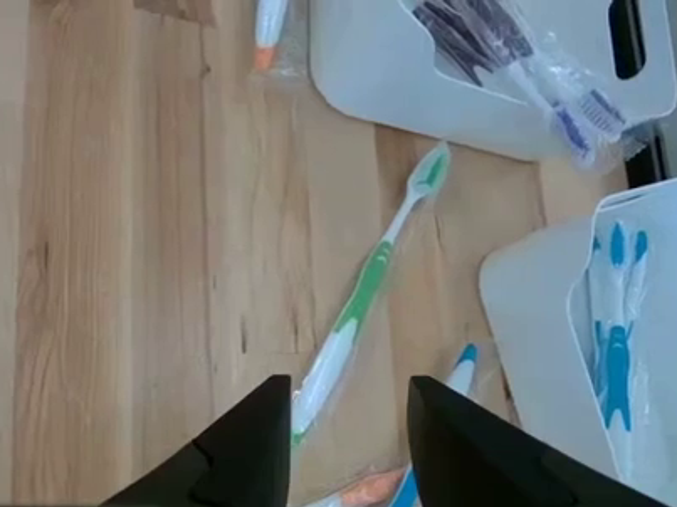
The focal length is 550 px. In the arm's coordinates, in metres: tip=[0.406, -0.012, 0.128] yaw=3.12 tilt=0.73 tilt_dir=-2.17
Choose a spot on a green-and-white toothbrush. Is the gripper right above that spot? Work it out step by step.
Green-and-white toothbrush: pixel (430, 170)
Going straight down, the gripper lands at: (178, 416)
Offset right in the picture ≈ 0.138 m
Offset up in the picture ≈ 0.141 m
Picture right, in the arm's axes = (cos(yaw), sin(yaw)) = (cos(3.12), sin(3.12)) = (-1.000, 0.022)
Picture up, in the arm's axes = (-sin(yaw), cos(yaw)) = (-0.022, -1.000)
Move = offset right · picture right + offset up · picture up = 0.138 · (-1.000, 0.022) + 0.141 · (-0.022, -1.000) = (-0.141, -0.138) m
New position = tip + move = (0.406, -0.012) + (-0.141, -0.138) = (0.265, -0.150) m
Length of the move = √((-0.141)² + (-0.138)²) = 0.197 m
Lined up (within 0.02 m)? 0.197 ≥ 0.02, so no
